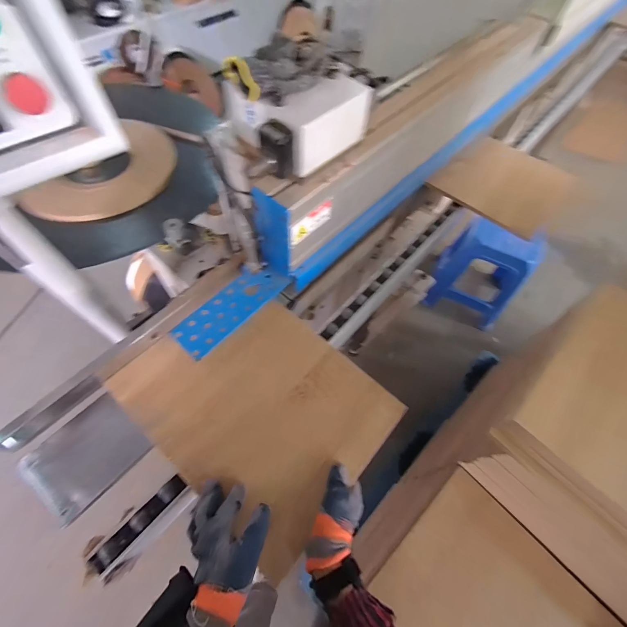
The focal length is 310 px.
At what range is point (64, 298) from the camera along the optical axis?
2.004 ft

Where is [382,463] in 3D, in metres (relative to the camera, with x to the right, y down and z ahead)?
(0.261, 0.565, 1.180)

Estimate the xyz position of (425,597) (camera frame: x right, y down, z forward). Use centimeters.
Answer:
(21.6, 55.0, 60.6)

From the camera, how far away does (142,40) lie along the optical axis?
1920 mm

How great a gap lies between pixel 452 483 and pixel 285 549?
41.9cm

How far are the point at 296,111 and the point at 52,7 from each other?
0.281 m

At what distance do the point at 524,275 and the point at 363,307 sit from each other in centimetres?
97.1

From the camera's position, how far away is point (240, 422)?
0.534 metres

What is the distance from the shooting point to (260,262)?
23.67 inches

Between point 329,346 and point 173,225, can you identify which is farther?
point 173,225

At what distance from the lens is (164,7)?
1962mm

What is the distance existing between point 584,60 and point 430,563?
213.9 cm

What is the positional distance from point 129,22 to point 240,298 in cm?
231.8

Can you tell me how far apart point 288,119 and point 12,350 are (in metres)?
1.714

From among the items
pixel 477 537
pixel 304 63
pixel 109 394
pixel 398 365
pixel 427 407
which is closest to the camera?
pixel 304 63

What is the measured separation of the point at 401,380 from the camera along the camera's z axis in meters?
1.564

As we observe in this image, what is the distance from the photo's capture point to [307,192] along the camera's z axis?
48.0 centimetres

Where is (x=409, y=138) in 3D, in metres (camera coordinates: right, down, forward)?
(0.188, -0.343, 0.615)

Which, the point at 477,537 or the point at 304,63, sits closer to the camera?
the point at 304,63

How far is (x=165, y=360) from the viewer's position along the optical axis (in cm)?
56.5

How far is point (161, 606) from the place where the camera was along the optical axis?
367 millimetres

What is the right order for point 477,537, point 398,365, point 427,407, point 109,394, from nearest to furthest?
point 109,394
point 477,537
point 427,407
point 398,365

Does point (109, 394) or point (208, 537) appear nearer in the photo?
point (208, 537)
